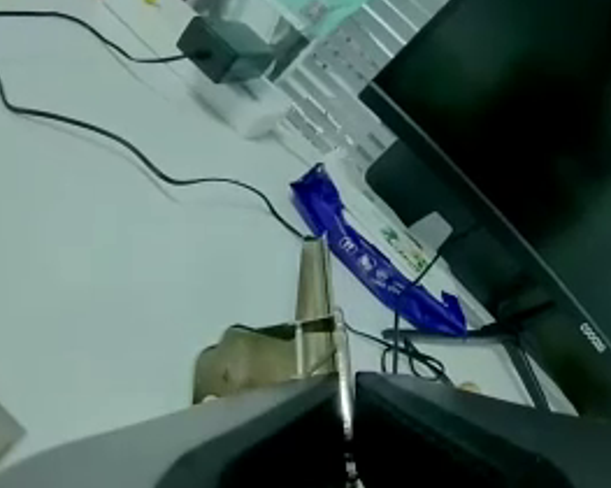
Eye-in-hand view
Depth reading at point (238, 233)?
22.0 centimetres.

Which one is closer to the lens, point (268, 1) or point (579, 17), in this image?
Point (579, 17).

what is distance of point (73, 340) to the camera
11.8 centimetres.

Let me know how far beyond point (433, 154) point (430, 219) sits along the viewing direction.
14.1 centimetres.

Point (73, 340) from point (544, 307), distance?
41.3 centimetres.

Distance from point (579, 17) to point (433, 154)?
15.2 centimetres.

